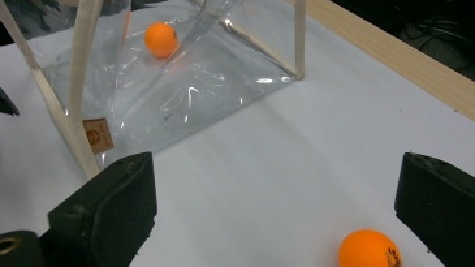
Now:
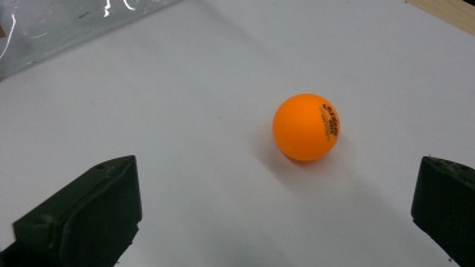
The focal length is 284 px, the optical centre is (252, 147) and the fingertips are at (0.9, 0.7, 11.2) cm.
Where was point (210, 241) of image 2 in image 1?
out of view
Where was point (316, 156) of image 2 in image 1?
out of view
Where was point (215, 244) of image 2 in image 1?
out of view
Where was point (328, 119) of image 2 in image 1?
[393, 263]
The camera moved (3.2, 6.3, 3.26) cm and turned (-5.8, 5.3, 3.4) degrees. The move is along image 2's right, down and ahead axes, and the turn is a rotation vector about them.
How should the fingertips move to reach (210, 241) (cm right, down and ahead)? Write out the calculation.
In image 1: out of view, so can't triangulate
Depth ≈ 15.1 cm
Right of the camera = (x - centre x) * depth / focal length = (210 - 252) * 15.1 / 284 = -2.2 cm
Down from the camera = (y - centre y) * depth / focal length = (241 - 147) * 15.1 / 284 = 5.0 cm
From the fingertips = (right, down, depth) - fingertips = (-2.2, 5.0, 15.1) - (0.9, 0.7, 11.2) = (-3.1, 4.3, 3.9) cm
Is that point where the fingertips would close? no
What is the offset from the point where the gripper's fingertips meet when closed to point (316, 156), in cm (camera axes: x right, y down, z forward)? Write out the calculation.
In image 1: out of view, so can't triangulate
Depth ≈ 16.3 cm
Right of the camera = (x - centre x) * depth / focal length = (316 - 252) * 16.3 / 284 = 3.7 cm
Down from the camera = (y - centre y) * depth / focal length = (156 - 147) * 16.3 / 284 = 0.5 cm
From the fingertips = (right, down, depth) - fingertips = (3.7, 0.5, 16.3) - (0.9, 0.7, 11.2) = (2.8, -0.2, 5.1) cm
Is that point where the fingertips would close? no
